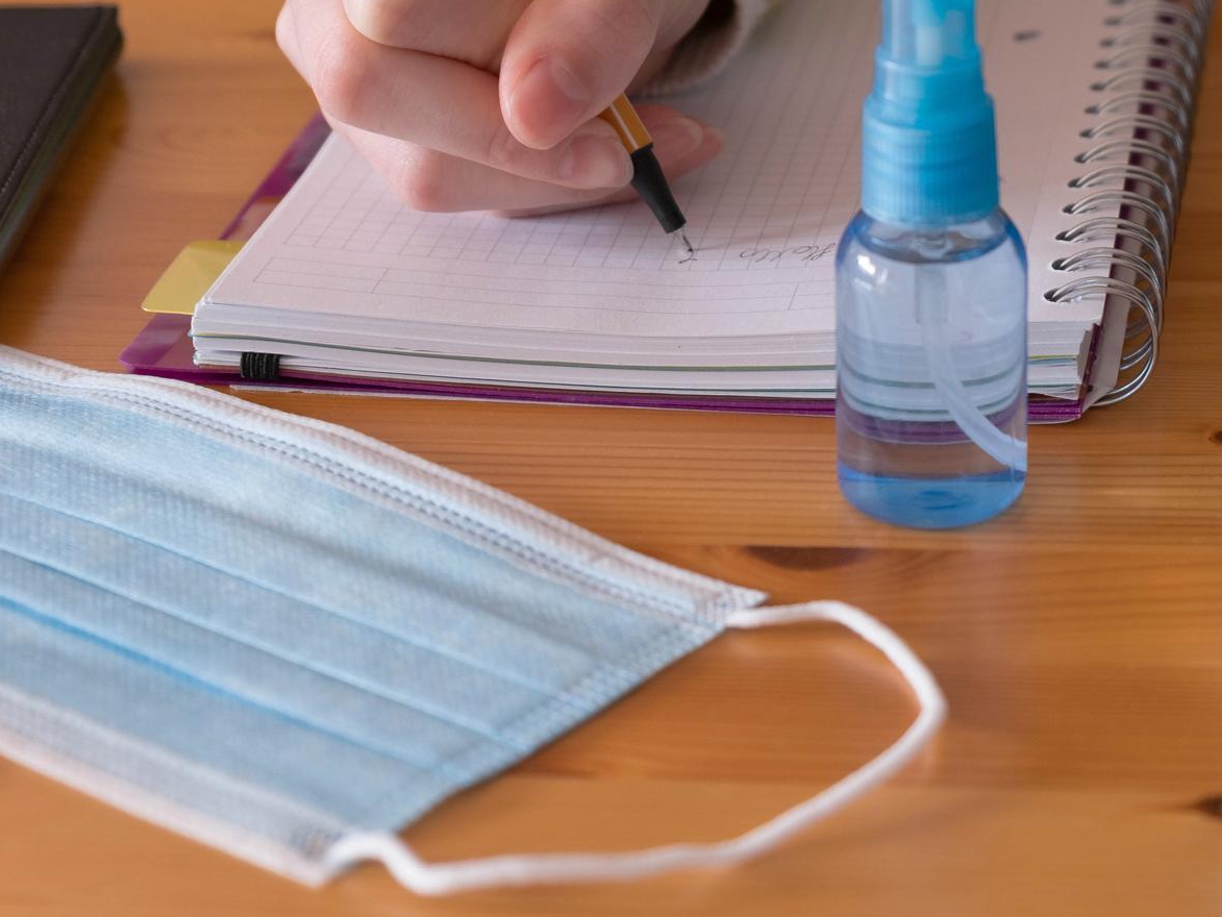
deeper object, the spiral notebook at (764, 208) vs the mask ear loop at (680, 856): The spiral notebook.
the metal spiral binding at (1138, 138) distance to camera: 24.1 in.
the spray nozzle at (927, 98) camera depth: 18.4 in.
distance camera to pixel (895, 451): 20.0 in.
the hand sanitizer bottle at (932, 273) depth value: 19.4 in.
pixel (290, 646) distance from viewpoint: 18.7 in.
